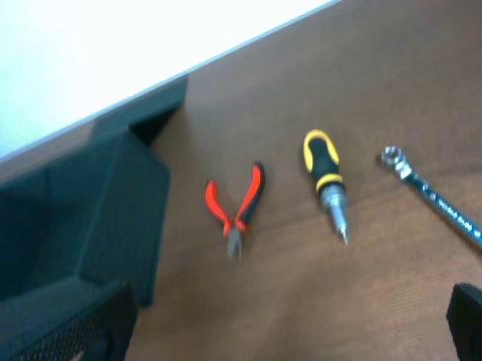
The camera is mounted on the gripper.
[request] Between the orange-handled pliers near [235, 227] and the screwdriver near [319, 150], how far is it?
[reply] about 10.8 centimetres
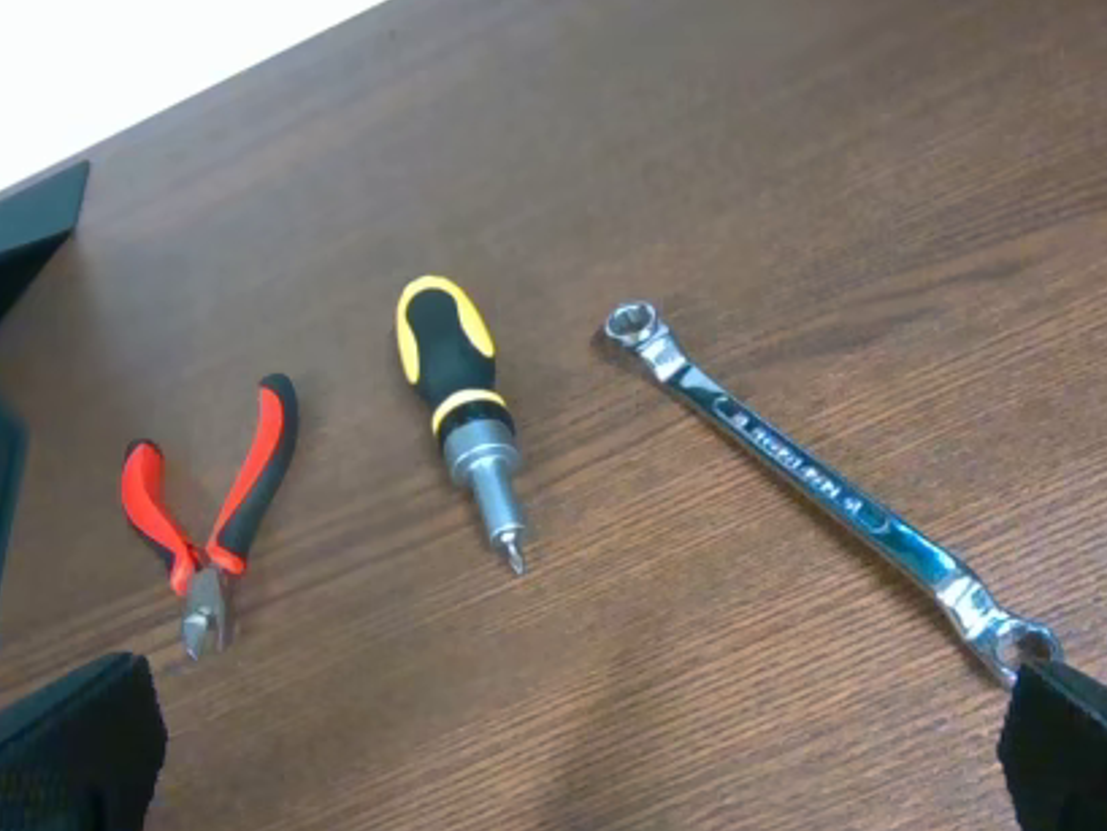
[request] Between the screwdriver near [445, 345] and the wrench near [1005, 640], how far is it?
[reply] about 18.3 centimetres
